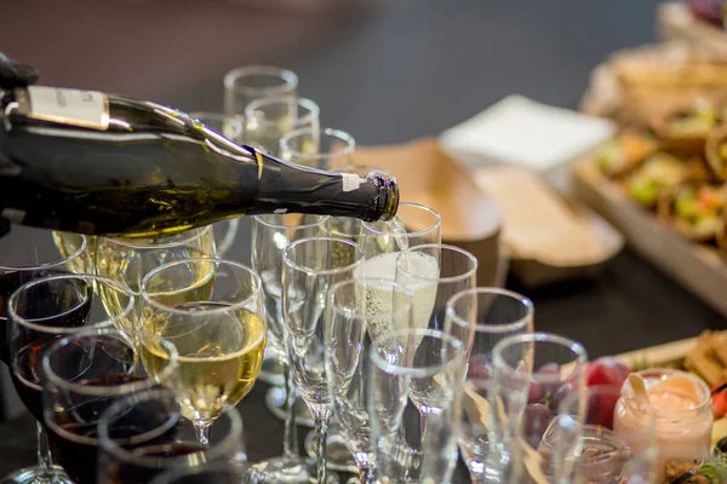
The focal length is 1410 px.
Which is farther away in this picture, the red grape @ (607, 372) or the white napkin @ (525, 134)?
The white napkin, it's more distant.
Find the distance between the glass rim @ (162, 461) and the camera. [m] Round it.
Estimated at 0.60 m.
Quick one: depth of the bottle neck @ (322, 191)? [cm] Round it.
79 cm, roughly.
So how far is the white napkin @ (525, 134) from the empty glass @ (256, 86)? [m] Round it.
Just about 0.37 m.
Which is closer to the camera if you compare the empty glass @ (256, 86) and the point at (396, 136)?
Closer: the empty glass @ (256, 86)
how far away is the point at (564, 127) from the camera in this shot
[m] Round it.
1.47 m from the camera.
